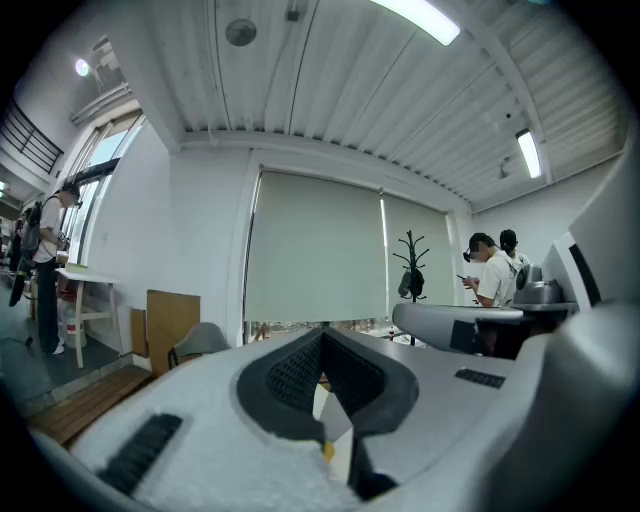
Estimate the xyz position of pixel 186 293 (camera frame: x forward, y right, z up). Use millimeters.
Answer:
(1131, -1272, -346)

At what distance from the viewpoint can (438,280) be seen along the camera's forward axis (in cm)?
220.3

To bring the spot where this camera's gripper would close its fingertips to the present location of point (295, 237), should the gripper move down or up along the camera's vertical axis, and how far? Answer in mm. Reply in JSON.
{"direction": "up", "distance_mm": 276}

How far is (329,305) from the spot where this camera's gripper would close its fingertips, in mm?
1636

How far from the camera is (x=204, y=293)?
1186mm

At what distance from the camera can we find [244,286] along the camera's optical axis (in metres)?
1.470

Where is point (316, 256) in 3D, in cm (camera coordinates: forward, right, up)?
(171.7, -5.0, 0.6)

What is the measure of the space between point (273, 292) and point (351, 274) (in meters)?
0.924

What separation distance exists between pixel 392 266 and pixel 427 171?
1762 millimetres

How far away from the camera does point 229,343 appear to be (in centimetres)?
115.9

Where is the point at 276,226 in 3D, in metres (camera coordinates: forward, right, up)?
(1.656, -0.503, 0.348)

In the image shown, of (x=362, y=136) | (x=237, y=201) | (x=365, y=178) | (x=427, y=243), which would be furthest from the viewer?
(x=427, y=243)

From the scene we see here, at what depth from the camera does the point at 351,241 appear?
6.118 feet

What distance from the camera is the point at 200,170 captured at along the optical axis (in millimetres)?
1319

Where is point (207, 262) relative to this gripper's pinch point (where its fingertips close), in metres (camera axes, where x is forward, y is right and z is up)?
(1.128, -1.084, 0.002)

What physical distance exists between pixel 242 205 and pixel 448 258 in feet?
11.255

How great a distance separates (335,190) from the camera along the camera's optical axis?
6.312 feet

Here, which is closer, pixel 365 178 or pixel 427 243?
pixel 365 178

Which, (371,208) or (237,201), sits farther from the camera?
(371,208)

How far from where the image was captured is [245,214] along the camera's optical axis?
1395 mm

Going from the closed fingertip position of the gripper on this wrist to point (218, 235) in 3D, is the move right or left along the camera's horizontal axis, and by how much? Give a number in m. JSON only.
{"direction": "left", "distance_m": 1.007}

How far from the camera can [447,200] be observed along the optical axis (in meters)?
2.323

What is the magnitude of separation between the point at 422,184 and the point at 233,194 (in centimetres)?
279.0

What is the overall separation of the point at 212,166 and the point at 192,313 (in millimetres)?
1595

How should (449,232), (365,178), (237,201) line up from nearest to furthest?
(237,201)
(365,178)
(449,232)

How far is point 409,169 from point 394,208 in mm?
750

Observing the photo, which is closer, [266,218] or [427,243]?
[266,218]
